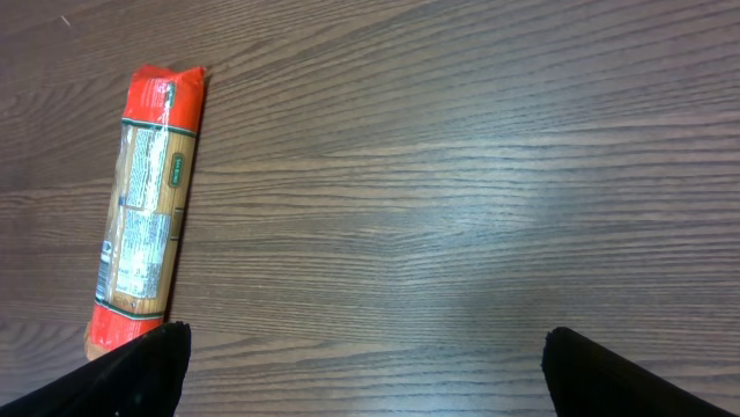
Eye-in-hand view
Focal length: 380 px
(1) What is the lateral distance, with direction, from the gripper tips to the barcode at (104, 268)? (in centimeters) Number only. Use signs: + is right.
Solution: -26.4
(2) Robot self-check: advance 40 cm in gripper direction; still short of the barcode at (104, 268)?
Solution: No
